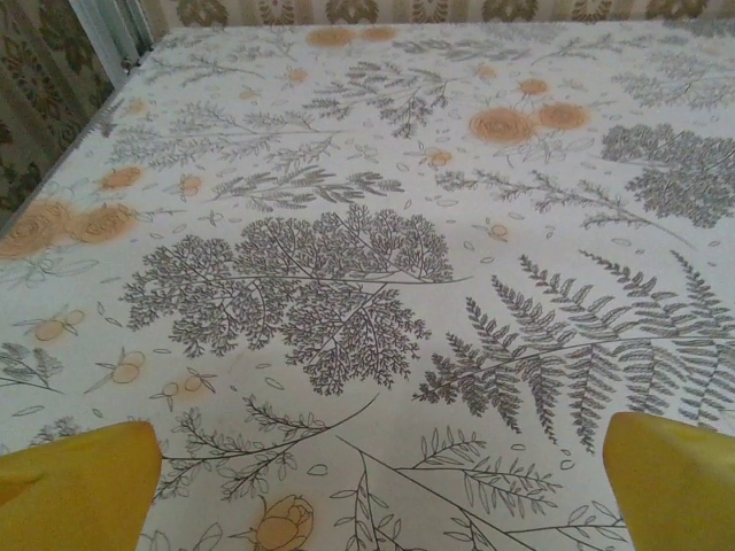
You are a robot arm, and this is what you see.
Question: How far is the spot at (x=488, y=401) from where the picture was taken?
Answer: 17.1 centimeters

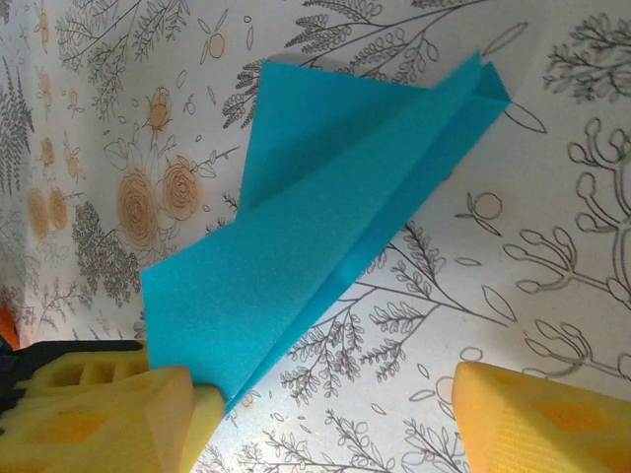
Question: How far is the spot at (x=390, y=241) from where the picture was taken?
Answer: 11.7 centimeters

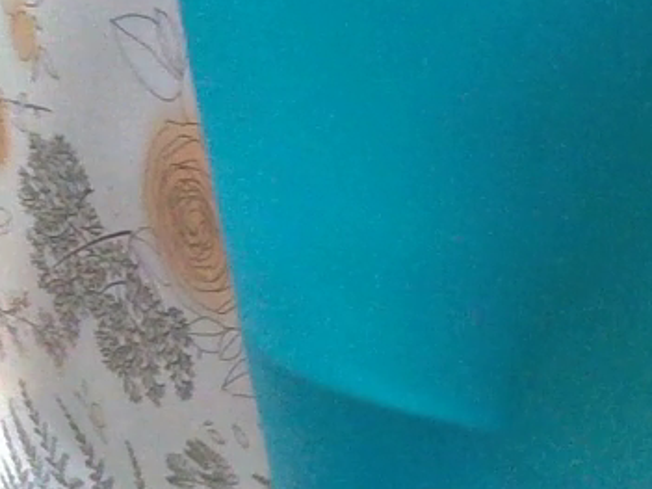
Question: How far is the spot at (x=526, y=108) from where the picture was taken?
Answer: 8.6 centimeters

